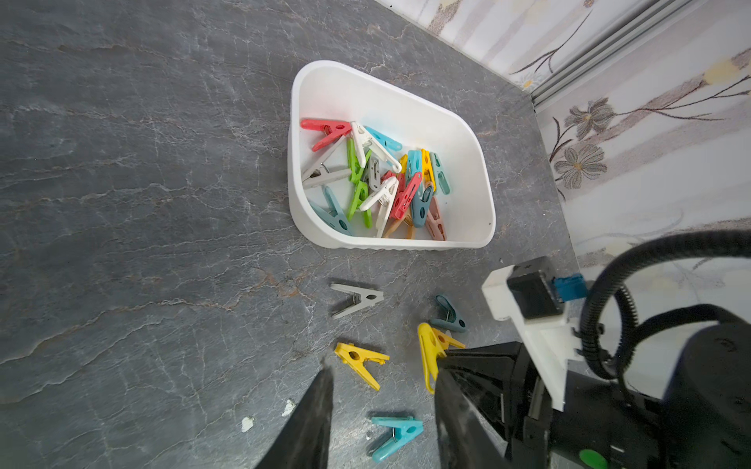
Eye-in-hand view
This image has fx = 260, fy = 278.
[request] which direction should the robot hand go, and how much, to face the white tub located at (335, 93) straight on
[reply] left by 1.8 inches, then up by 3.4 inches
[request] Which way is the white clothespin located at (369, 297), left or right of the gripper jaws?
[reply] left
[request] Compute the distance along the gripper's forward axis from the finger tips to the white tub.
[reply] 9.1 inches
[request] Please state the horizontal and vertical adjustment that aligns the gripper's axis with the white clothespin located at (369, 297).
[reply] left by 0.5 inches, then down by 3.4 inches
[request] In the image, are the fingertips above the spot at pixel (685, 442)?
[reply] yes
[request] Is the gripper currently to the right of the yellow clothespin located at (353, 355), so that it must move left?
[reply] yes
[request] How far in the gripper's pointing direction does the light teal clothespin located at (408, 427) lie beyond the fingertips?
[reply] 3.2 inches
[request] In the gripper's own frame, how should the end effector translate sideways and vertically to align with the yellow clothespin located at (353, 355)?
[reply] left by 1.0 inches, then down by 4.7 inches
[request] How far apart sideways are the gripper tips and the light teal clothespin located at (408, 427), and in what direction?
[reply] right by 1.0 inches
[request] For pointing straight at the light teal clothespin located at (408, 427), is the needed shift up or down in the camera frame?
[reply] down
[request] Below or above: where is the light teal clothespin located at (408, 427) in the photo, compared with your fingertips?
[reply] below
